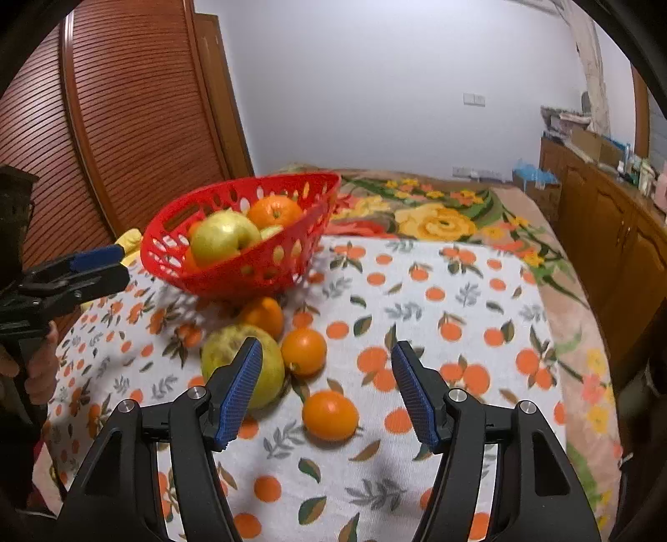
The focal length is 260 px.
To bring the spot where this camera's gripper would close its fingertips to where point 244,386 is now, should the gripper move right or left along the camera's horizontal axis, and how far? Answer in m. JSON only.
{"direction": "left", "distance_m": 0.033}

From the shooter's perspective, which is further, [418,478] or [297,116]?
[297,116]

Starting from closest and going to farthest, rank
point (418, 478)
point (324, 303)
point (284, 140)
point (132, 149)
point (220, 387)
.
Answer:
point (220, 387) → point (418, 478) → point (324, 303) → point (132, 149) → point (284, 140)

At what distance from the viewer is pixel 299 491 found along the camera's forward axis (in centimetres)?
12.5

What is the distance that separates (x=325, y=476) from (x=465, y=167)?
220.8 cm

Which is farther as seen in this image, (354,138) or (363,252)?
(354,138)

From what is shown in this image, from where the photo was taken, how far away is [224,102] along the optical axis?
1710 mm

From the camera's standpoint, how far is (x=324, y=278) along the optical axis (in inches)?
11.53

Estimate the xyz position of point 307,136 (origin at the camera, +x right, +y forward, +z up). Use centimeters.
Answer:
(-17.4, 199.8, 122.1)

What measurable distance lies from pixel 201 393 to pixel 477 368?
19.5 centimetres

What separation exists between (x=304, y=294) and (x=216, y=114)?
51.01 inches

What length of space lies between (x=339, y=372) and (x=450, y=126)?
206.2 cm

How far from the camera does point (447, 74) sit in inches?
50.12

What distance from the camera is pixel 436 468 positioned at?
122mm

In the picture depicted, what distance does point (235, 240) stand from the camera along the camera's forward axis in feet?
0.600

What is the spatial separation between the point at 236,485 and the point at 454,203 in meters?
1.132

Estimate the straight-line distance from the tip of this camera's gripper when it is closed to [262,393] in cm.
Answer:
6.8

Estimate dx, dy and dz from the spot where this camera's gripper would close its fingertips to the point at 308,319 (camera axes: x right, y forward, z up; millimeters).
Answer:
(-19, 118, -6)

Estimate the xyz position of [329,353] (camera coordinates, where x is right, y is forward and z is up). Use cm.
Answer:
(0.2, 21.3, -6.6)

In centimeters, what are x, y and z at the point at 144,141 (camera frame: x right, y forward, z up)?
(-74.6, 73.7, 55.0)

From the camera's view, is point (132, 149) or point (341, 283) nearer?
point (341, 283)

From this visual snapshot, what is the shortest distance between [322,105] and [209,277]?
211.0 cm

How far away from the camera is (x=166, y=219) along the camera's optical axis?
29.7 cm

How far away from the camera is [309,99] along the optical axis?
68.74 inches

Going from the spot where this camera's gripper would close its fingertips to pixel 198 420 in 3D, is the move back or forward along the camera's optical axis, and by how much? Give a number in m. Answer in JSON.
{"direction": "back", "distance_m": 0.067}

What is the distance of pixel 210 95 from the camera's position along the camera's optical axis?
980mm

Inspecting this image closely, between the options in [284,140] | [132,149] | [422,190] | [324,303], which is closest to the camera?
[324,303]
